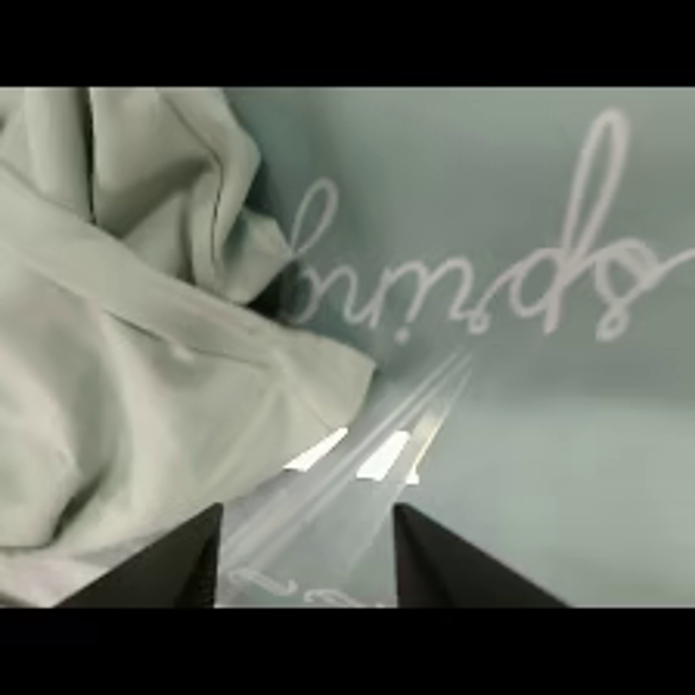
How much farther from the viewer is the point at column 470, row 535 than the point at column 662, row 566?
~3.2 cm

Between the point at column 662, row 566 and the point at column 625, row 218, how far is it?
~8.6 cm

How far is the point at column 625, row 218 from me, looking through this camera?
~14.2 cm

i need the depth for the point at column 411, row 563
~17.5 cm

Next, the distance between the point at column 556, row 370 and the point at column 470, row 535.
~6.1 cm

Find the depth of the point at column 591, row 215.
~14.5 cm

